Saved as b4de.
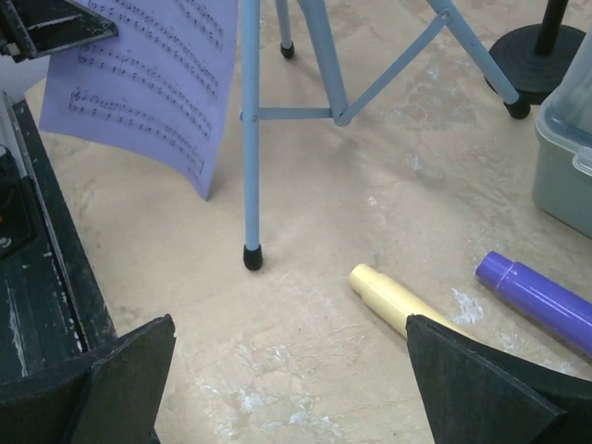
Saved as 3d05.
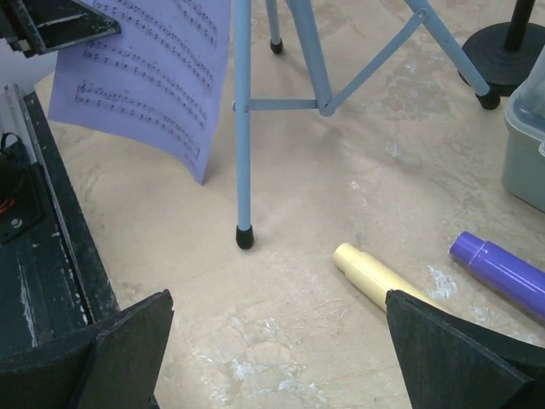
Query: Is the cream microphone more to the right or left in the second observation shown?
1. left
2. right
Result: 2
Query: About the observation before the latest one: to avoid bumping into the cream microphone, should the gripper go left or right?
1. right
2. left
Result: 2
